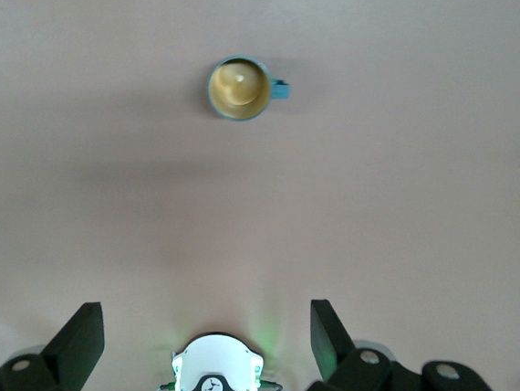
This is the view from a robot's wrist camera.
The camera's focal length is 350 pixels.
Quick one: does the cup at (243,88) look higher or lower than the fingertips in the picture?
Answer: higher
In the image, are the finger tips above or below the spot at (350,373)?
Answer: above
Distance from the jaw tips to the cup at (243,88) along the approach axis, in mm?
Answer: 383 mm
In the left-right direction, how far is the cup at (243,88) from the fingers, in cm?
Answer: right: 3 cm
